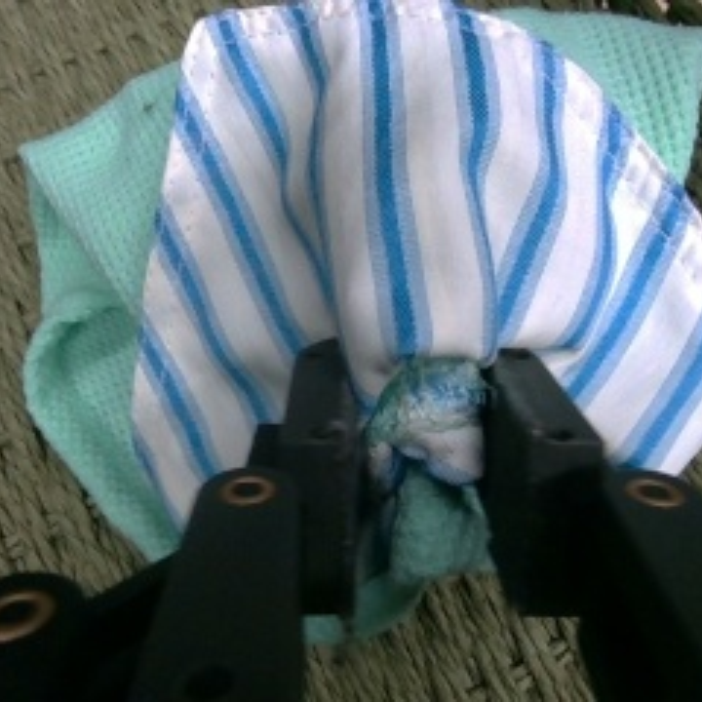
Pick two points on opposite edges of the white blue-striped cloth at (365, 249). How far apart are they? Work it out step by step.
Real size ≈ 9.2 cm
Endpoints: (148, 270), (701, 217)
Size in the image = sqrt((701 - 148)^2 + (270 - 217)^2) = 556 px
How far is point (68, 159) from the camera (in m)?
0.126
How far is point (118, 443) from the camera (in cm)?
13.1
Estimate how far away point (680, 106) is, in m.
0.115
